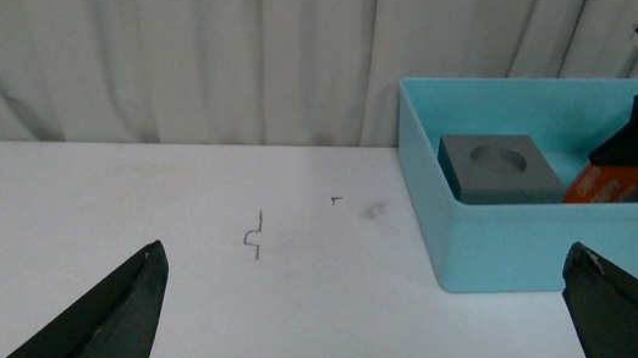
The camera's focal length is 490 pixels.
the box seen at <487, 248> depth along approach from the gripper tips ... 21.6 centimetres
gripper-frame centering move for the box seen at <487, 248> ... 13.1 centimetres to the right, 19.5 centimetres down
